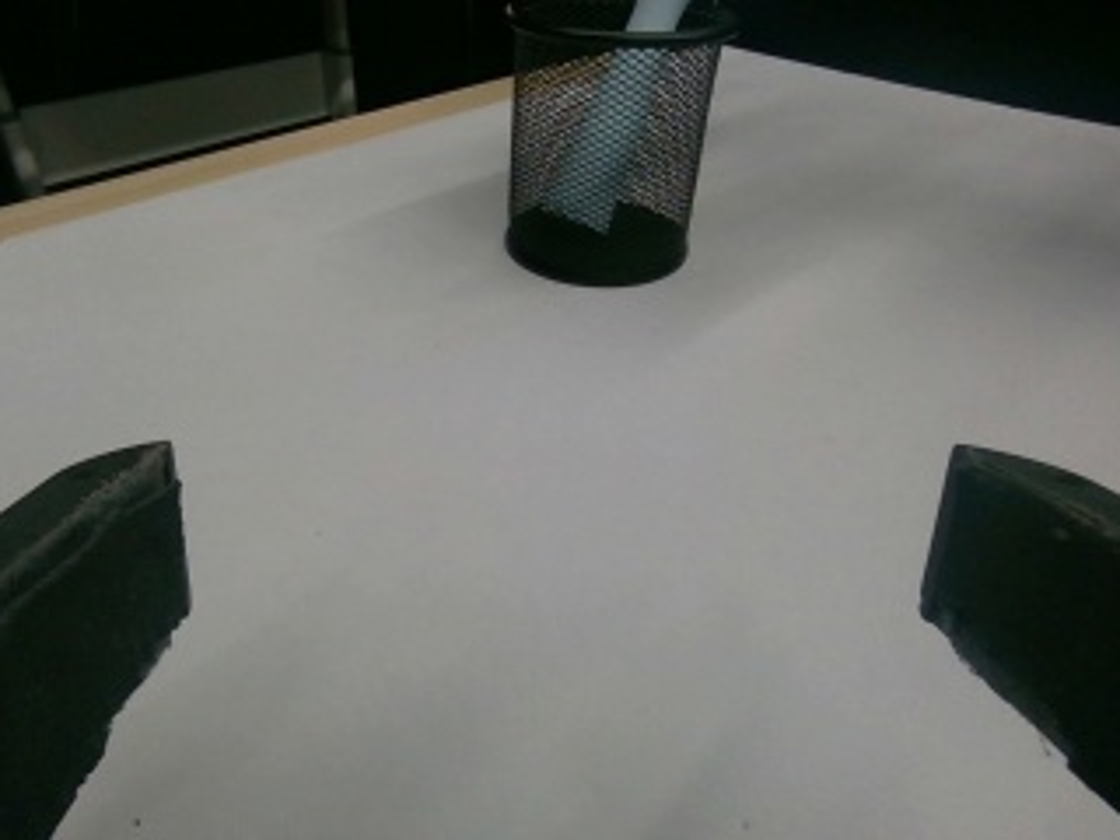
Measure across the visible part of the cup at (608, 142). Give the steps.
True size ~ 7.5 cm
Edges: (512, 139), (701, 145)
Size in pixels = sqrt((701 - 512)**2 + (145 - 139)**2) = 189 px
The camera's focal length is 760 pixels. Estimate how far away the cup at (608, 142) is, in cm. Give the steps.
Distance = focal length * true size / size in pixels = 760 * 7.5 / 189 = 30.2 cm
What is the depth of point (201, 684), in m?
0.173
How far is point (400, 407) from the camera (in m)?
0.255
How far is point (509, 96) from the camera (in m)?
0.603
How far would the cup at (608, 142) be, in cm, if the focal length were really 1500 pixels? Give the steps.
Distance = focal length * true size / size in pixels = 1500 * 7.5 / 189 = 59.5 cm
